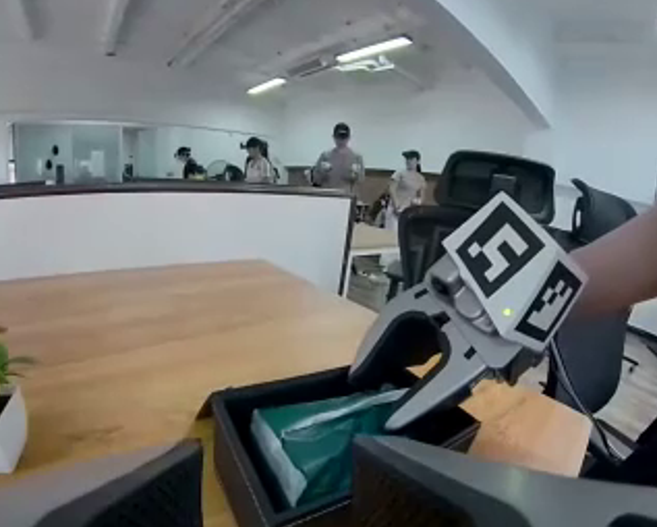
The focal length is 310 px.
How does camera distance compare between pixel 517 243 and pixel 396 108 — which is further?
pixel 396 108

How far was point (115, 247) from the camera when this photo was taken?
0.762 meters

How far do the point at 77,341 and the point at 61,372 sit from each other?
94 mm

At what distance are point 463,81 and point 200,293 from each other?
16.887ft

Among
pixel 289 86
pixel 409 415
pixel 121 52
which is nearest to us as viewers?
pixel 409 415

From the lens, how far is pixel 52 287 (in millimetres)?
575

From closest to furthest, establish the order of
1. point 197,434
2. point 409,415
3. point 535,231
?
point 535,231 < point 409,415 < point 197,434

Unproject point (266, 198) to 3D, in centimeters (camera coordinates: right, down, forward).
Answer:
(-21.3, -23.1, 107.0)

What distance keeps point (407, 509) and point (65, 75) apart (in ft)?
22.650

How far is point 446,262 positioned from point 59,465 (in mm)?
401

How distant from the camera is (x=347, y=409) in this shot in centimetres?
24.8

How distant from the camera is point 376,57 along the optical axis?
3933mm

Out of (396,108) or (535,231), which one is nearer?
(535,231)

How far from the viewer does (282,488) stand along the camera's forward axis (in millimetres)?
197

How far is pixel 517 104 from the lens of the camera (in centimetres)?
298.2

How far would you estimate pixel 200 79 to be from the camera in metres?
5.316

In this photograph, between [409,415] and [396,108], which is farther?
[396,108]

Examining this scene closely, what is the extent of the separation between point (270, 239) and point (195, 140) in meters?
5.257

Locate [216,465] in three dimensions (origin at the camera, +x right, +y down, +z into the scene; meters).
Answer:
(-0.098, 0.189, 0.245)

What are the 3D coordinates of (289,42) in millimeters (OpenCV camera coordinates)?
(-544, -3769, 4723)

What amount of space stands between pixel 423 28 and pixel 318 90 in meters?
2.800

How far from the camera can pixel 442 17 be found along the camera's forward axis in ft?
5.524

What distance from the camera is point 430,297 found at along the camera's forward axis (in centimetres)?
26.9
